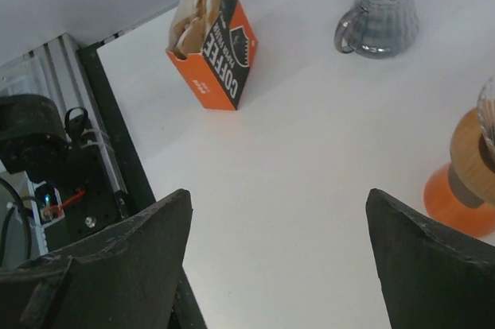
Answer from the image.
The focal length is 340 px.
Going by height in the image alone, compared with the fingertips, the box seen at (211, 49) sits higher.
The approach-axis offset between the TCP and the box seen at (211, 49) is 28.3 centimetres.
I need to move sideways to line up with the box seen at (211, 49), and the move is 8.5 centimetres to the left.
